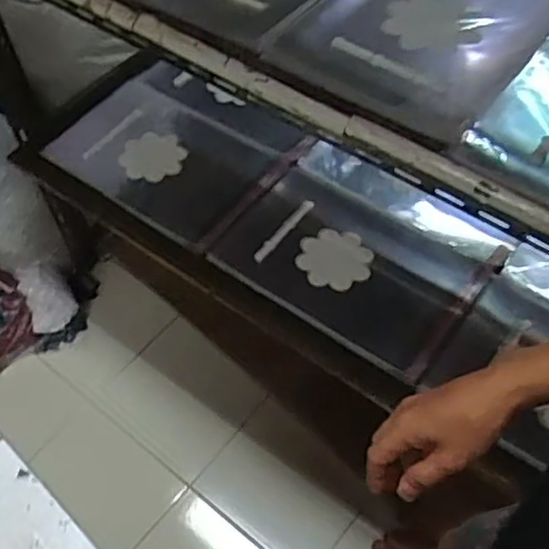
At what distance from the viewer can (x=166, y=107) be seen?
1.319 metres

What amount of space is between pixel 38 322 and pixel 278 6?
1.001m

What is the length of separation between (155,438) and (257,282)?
540mm

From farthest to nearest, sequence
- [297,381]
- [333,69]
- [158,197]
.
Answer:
[297,381] → [158,197] → [333,69]

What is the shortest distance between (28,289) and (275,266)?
723mm

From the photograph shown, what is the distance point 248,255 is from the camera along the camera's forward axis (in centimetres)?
110.2

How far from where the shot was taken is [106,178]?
118.8cm

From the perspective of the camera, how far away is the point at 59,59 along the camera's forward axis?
5.040ft

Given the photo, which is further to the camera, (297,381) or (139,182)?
(297,381)

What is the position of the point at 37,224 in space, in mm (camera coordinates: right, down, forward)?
(-540, -112, 1505)

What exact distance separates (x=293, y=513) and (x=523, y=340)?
1.967ft

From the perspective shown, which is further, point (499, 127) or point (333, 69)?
point (333, 69)

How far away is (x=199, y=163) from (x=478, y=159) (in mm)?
659

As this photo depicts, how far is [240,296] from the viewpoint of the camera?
1.051 m

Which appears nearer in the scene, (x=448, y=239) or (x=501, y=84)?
(x=501, y=84)

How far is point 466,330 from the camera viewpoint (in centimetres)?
104.6

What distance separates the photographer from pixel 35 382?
1.466 metres

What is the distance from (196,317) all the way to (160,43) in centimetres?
73.7

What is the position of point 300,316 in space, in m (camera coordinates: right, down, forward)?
(0.039, 0.066, 1.022)

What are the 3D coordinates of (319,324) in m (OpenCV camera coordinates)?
(0.068, 0.077, 1.016)

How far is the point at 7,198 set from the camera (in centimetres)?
132.5

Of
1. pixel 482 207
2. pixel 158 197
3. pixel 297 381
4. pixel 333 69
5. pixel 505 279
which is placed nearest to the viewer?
pixel 482 207

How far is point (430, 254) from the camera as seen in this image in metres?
1.102
